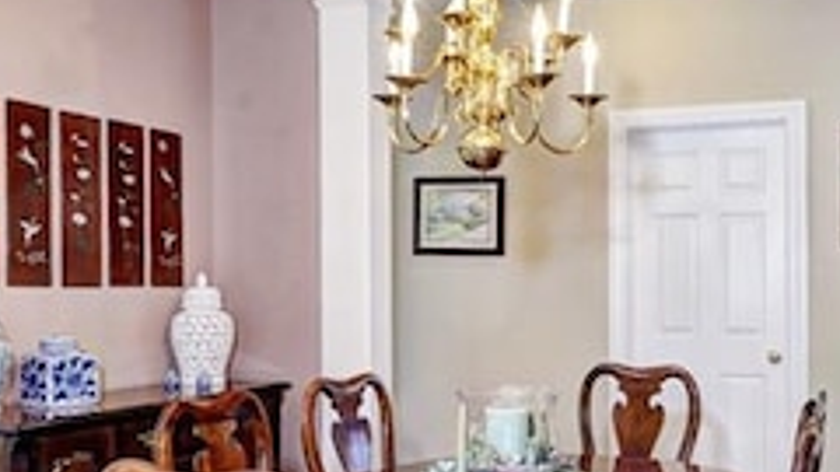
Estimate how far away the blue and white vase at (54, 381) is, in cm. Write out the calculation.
Endpoints: (16, 376), (102, 376)
Real size ≈ 27.9 cm
Apparent size = 102 - 16 = 86 px
Focal length ≈ 1190 px
Depth = focal length · real size / apparent size = 1190 · 27.9 / 86 = 386.1 cm
